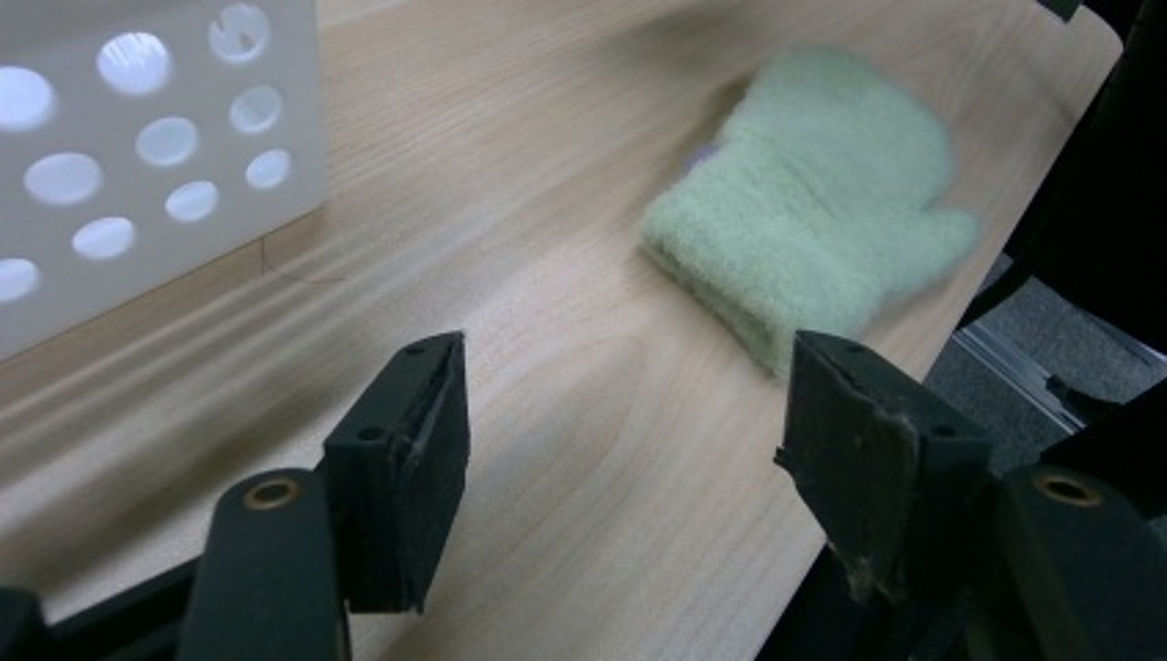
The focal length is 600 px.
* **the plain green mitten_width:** 0.068 m
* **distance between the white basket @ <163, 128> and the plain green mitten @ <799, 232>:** 0.138 m
